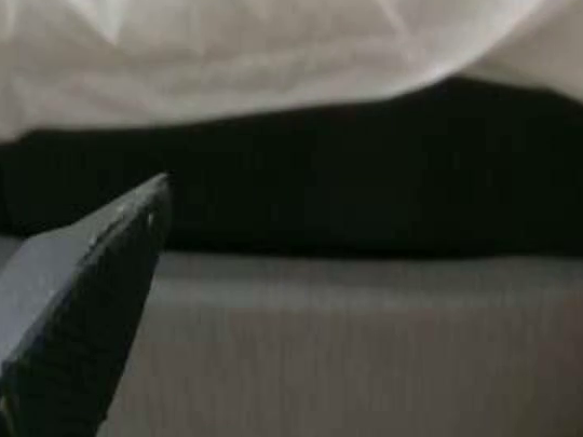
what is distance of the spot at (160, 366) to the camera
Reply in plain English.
The distance from the camera to the spot at (160, 366) comes out to 436 millimeters.
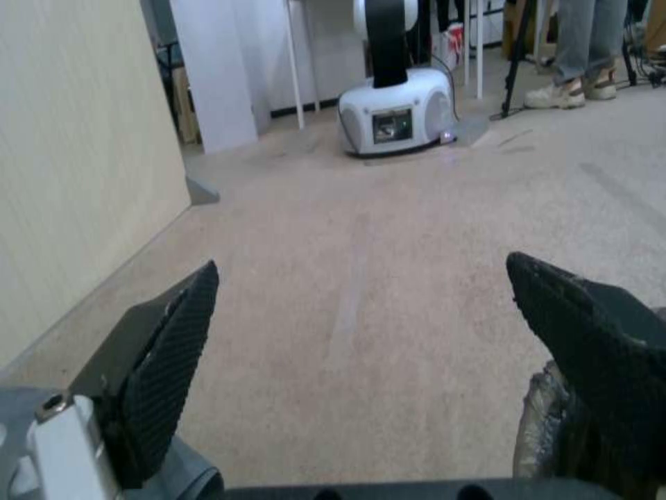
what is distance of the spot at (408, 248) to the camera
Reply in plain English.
The distance from the camera to the spot at (408, 248) comes out to 821 millimeters.
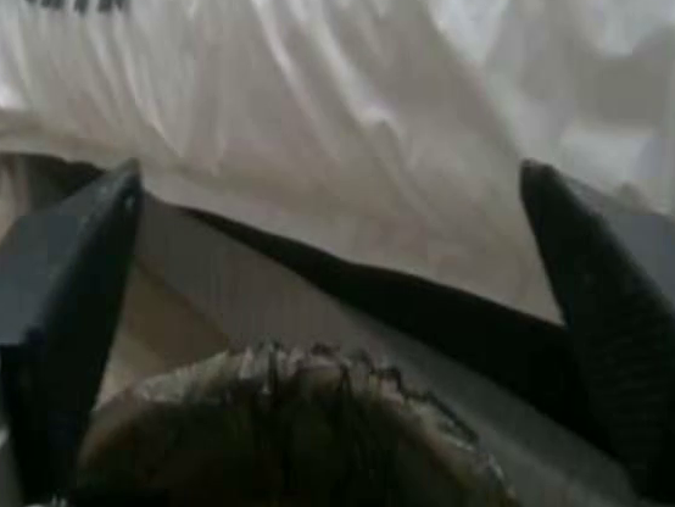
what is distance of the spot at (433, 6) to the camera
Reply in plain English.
The distance from the camera to the spot at (433, 6) comes out to 420 millimeters.
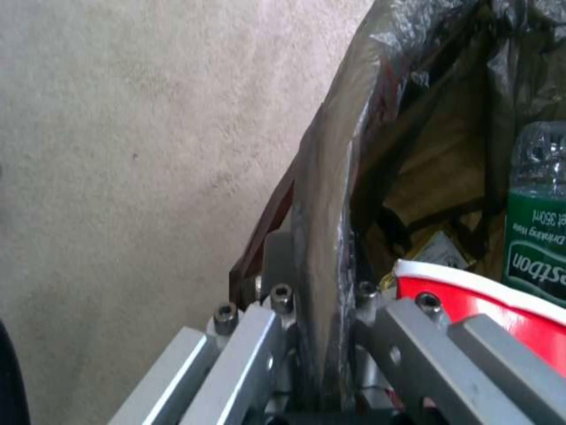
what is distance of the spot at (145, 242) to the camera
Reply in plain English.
The distance from the camera to the spot at (145, 242) comes out to 343 millimeters.
